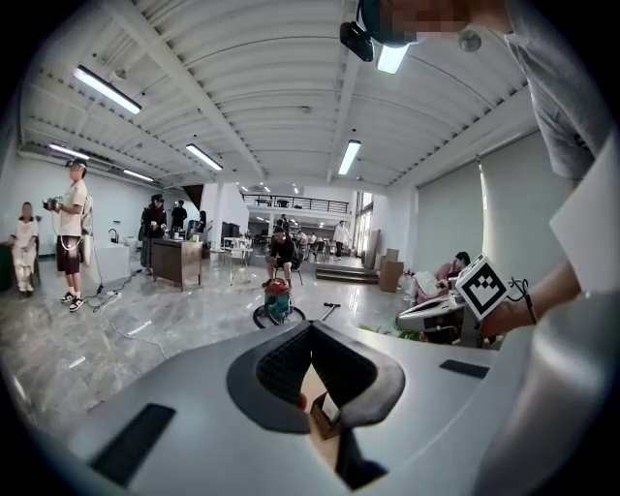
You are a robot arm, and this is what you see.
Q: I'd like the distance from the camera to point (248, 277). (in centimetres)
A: 309.5 cm.
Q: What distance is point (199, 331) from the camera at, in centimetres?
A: 110.3 cm.
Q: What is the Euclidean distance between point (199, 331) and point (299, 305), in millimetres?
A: 1344 mm.
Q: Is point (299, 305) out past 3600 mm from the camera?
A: Nope.
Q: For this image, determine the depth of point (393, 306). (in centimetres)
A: 227.5 cm.
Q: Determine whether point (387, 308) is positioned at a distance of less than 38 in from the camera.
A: Nope.
